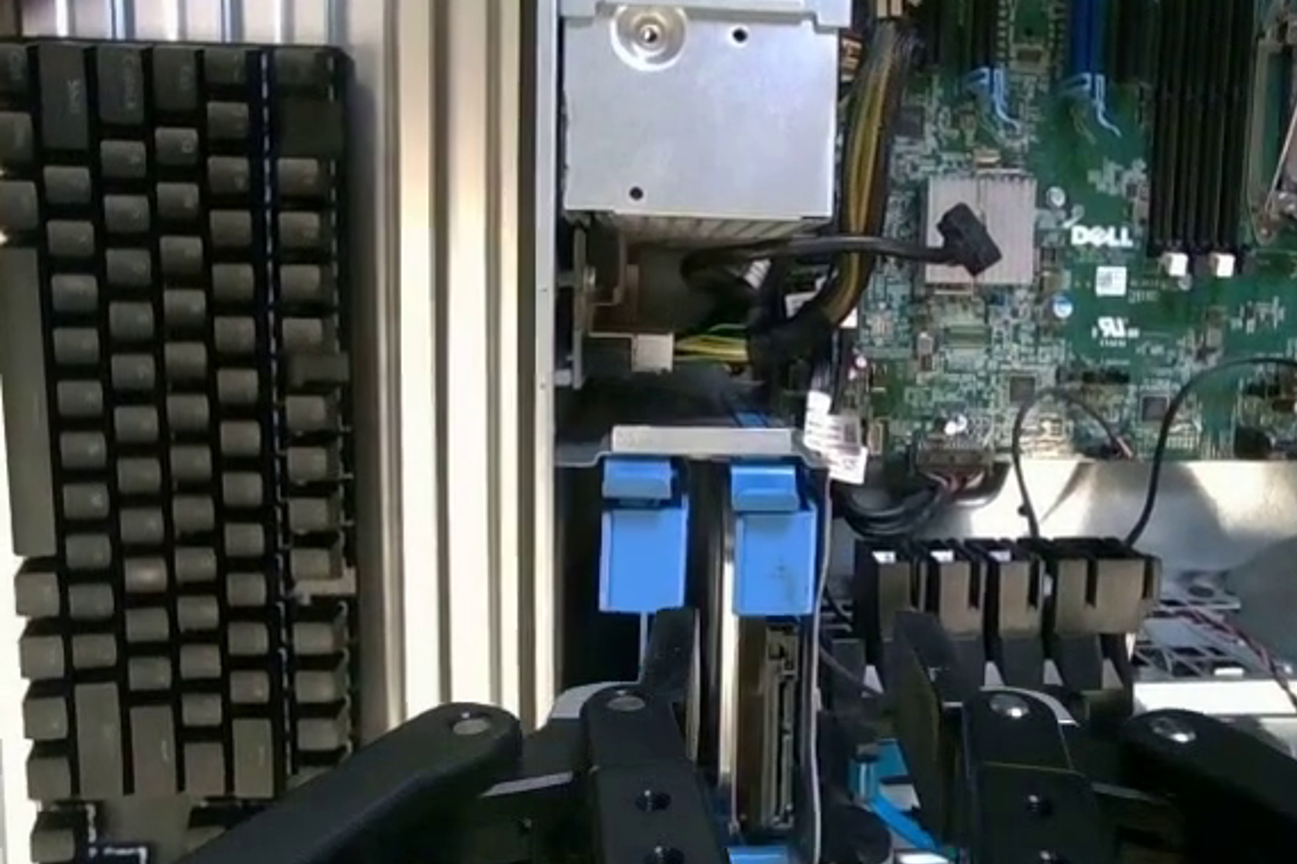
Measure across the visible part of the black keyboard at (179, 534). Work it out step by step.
Physical size: about 30.5 cm
Edges: (173, 44), (184, 839)
Size in pixels = sqrt((184 - 173)^2 + (839 - 44)^2) = 795 px
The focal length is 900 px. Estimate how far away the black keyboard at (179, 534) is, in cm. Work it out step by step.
Depth = focal length * physical size / size in pixels = 900 * 30.5 / 795 = 34.5 cm
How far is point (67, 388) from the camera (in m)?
0.324
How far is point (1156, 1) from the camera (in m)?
0.358
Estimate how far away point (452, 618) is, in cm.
37.4
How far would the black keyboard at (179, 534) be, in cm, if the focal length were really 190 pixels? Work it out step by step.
Depth = focal length * physical size / size in pixels = 190 * 30.5 / 795 = 7.3 cm
